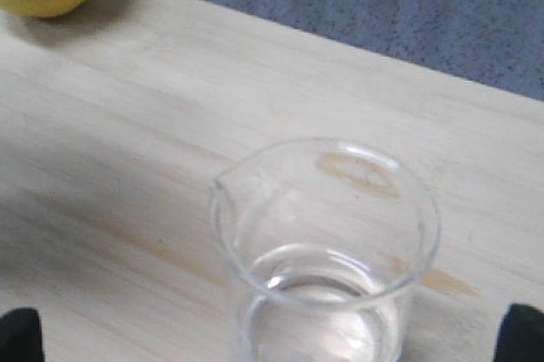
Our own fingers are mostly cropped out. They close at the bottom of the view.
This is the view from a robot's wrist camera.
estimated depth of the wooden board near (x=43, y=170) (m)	0.230
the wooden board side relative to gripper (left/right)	left
